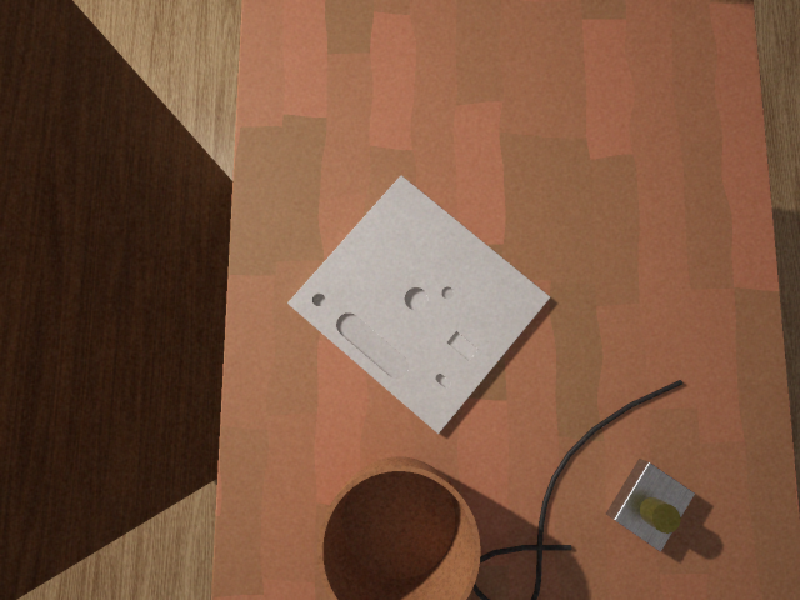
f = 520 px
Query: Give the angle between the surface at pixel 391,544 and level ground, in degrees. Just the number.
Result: 0
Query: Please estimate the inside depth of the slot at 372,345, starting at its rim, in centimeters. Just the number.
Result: 0.4
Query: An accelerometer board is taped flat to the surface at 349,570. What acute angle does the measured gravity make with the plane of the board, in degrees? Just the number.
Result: 6
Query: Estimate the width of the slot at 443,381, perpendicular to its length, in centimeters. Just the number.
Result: 0.9
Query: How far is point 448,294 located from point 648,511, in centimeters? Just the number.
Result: 27.9
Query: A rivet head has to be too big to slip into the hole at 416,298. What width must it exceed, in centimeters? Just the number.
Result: 2.4
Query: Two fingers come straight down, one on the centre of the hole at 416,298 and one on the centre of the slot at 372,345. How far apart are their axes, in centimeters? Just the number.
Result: 6.6
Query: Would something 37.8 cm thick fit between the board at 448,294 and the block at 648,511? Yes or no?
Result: no
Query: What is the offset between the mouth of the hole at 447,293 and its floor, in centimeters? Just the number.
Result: 0.3
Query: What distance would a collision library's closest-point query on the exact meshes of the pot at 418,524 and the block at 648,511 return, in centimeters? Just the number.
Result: 14.4
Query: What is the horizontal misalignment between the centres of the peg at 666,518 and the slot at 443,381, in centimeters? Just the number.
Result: 23.5
